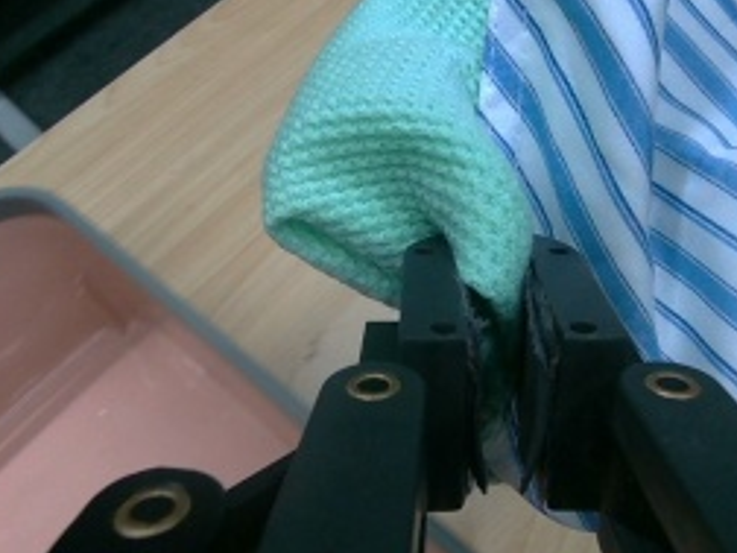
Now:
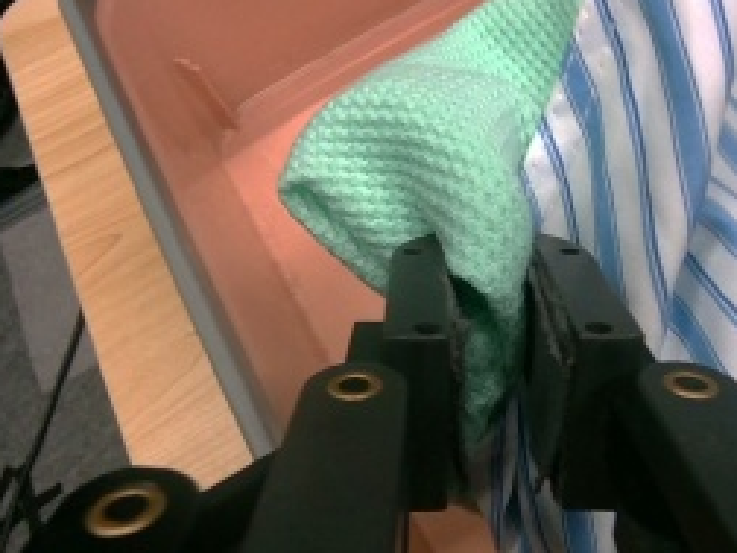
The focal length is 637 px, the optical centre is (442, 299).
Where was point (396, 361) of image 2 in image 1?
on the gripper
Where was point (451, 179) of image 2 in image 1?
moved
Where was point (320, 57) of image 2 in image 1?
out of view
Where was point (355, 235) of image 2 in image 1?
moved
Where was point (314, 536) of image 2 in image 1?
on the gripper
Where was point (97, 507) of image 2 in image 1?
on the gripper
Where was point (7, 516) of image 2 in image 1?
out of view
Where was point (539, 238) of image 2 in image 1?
moved
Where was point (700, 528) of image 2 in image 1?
on the gripper
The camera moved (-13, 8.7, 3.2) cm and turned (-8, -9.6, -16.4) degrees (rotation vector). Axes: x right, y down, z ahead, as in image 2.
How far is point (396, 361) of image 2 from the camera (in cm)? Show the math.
Same point in image 1: it moves with the camera, so can't triangulate
Depth ≈ 7.7 cm
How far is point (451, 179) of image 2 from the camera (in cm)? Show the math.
Same point in image 1: it moved, so can't triangulate
Depth ≈ 9.7 cm
